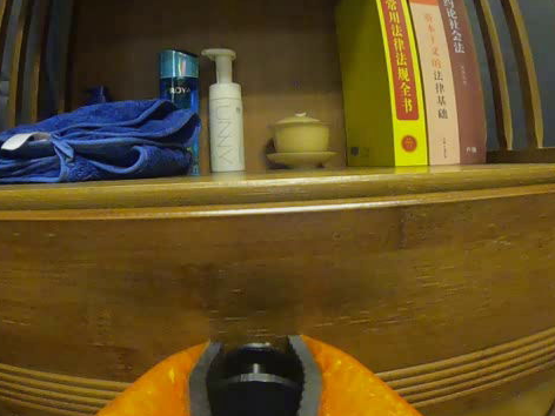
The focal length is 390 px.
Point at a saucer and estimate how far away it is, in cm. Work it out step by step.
Position in the image: (291, 159)
Endpoints: (269, 160), (331, 158)
Span in the image = sqrt((331 - 269)^2 + (160 - 158)^2) = 62 px
True span: about 7.6 cm
Distance from the camera = focal length * true span / span in the image = 390 * 7.6 / 62 = 47.8 cm
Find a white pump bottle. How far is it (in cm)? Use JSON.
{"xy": [228, 155], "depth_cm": 49.2}
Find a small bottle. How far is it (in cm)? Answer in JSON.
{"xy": [176, 61], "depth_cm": 45.7}
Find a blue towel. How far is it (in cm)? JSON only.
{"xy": [108, 141], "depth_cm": 27.2}
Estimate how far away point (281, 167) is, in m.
0.515
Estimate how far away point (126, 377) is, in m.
0.152
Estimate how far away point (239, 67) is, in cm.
53.1
